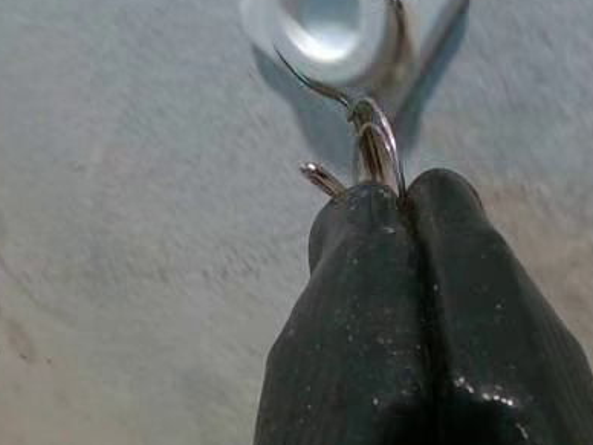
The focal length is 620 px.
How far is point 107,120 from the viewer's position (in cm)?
18.9

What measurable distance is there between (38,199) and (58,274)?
0.034 metres

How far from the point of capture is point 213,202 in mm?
176

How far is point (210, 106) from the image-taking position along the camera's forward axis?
15.9cm

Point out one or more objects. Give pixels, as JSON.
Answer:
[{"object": "silver key ring", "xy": [375, 142]}]

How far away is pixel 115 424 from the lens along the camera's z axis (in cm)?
28.9

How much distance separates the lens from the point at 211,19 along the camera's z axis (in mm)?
144

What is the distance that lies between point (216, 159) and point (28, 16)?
0.255 feet

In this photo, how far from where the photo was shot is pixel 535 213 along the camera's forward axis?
11.4 centimetres

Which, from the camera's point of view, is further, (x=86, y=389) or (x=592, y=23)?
(x=86, y=389)

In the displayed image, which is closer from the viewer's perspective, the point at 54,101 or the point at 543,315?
the point at 543,315

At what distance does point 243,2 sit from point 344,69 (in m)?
0.031

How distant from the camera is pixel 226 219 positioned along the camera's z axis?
176 millimetres

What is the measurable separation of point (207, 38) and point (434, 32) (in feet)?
0.206

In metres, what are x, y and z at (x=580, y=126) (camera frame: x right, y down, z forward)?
(0.049, -0.016, 0.101)

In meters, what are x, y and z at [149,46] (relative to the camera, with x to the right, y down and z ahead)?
(-0.038, -0.045, 0.162)

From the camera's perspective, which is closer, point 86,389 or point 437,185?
point 437,185

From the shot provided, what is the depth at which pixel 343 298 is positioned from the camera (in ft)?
0.216
